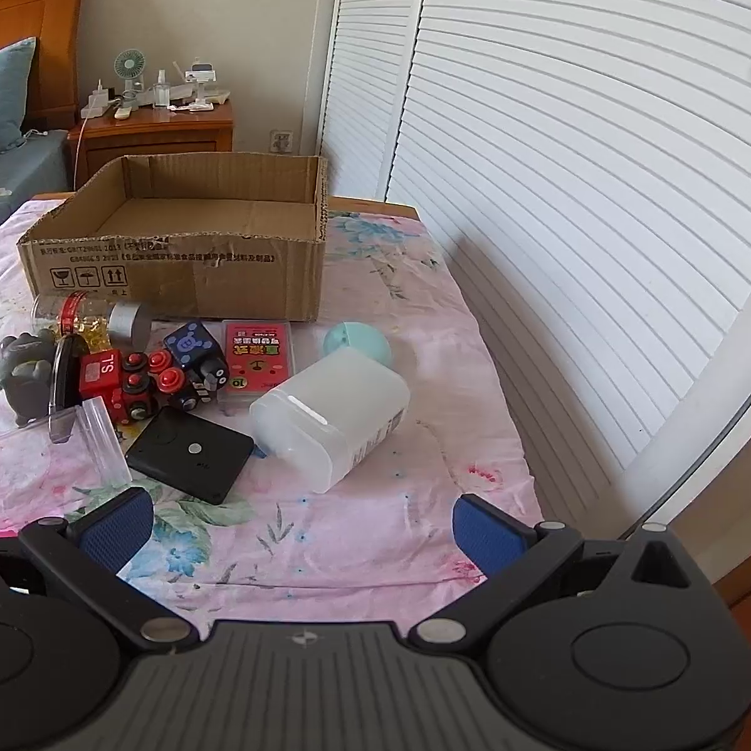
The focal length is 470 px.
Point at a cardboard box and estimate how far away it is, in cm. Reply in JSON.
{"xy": [207, 235], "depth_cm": 32.1}
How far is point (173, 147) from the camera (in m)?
1.144
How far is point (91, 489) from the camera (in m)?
0.258
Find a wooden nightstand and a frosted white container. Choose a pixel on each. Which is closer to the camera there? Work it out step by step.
Wooden nightstand: pixel (151, 130), depth ≈ 109.0 cm
Frosted white container: pixel (325, 416), depth ≈ 26.2 cm
Compare the depths: 26.2 < 109.0
Closer: frosted white container
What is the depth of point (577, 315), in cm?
43.8
